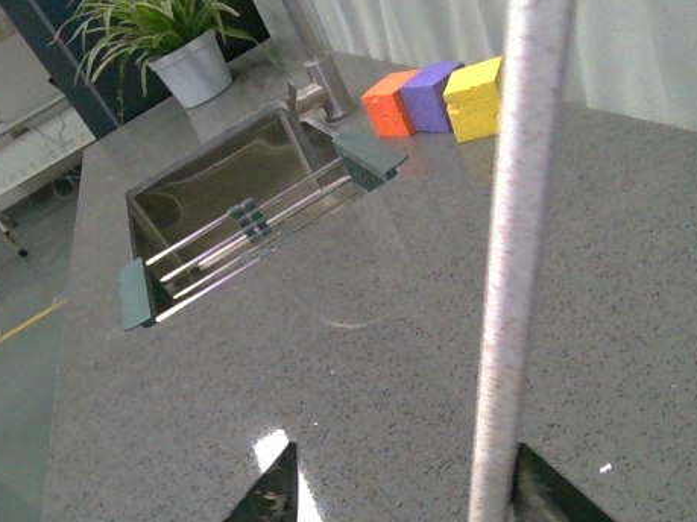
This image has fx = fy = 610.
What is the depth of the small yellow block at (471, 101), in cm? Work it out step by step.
Physical size ≈ 7.9 cm
Opposite edges: (469, 140), (473, 66)
Size in the image = √((473 − 469)² + (140 − 66)²) = 74 px
Distance = focal length × physical size / size in the image = 610 × 7.9 / 74 = 65.1 cm
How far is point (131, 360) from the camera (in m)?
0.641
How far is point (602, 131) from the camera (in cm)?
56.5
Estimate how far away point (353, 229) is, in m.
0.641
